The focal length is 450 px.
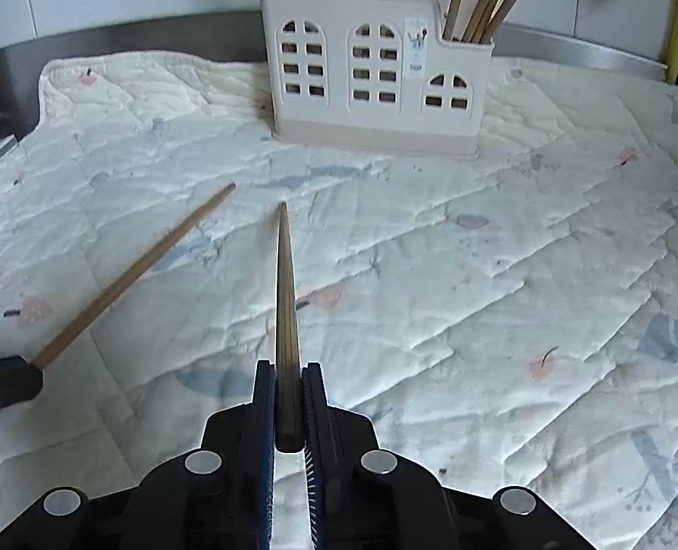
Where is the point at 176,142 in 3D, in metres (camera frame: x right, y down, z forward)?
(-0.154, -0.128, 0.403)

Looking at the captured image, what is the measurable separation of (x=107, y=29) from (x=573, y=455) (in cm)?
57.7

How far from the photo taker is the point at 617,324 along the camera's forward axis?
0.23 m

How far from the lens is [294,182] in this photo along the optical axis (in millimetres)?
345

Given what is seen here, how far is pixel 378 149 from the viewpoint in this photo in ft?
1.28

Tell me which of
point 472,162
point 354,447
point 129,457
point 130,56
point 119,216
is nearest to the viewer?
point 354,447

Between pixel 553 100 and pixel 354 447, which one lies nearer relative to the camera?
pixel 354 447

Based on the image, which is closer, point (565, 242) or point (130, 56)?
point (565, 242)

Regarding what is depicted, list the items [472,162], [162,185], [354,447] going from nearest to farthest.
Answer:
[354,447] < [162,185] < [472,162]

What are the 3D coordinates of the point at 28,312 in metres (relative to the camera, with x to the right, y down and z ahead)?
(-0.189, 0.024, 0.230)

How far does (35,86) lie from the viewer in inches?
19.03

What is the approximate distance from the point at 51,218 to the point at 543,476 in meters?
0.37

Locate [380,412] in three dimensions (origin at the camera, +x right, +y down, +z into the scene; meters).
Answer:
(0.020, 0.061, 0.196)

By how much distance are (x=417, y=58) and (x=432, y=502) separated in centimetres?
33.8

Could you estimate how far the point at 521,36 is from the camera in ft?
1.22

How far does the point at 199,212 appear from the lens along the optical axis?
1.014 feet

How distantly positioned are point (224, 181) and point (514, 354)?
24.9cm

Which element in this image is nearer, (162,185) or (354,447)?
(354,447)

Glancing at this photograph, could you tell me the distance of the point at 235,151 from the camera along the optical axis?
0.39m

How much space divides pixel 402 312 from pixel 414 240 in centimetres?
6.6

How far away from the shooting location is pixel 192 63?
420 millimetres

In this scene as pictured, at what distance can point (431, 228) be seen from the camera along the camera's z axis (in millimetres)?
303

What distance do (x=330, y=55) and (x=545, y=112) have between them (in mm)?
222
